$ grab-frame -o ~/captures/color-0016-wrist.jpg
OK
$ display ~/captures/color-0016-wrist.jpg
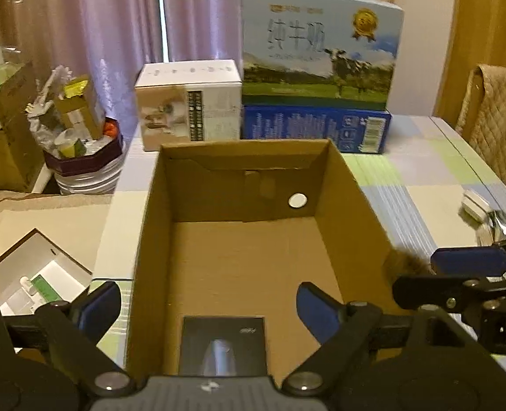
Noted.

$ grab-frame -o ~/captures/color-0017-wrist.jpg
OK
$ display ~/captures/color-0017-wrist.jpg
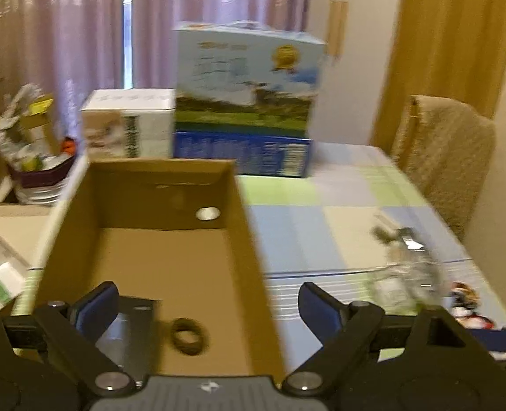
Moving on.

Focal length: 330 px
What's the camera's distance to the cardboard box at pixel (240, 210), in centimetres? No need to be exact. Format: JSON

{"result_cm": 42}

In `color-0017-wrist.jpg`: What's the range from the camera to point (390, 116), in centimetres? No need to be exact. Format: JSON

{"result_cm": 88}

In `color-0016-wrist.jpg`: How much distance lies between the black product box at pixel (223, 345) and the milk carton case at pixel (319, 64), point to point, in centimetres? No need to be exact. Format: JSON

{"result_cm": 45}

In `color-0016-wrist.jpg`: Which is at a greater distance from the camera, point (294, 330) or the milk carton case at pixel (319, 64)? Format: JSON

{"result": "milk carton case at pixel (319, 64)"}

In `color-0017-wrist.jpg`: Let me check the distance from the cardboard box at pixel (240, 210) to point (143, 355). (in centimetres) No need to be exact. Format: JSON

{"result_cm": 21}

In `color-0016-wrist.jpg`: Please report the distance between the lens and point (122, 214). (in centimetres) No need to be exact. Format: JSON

{"result_cm": 46}

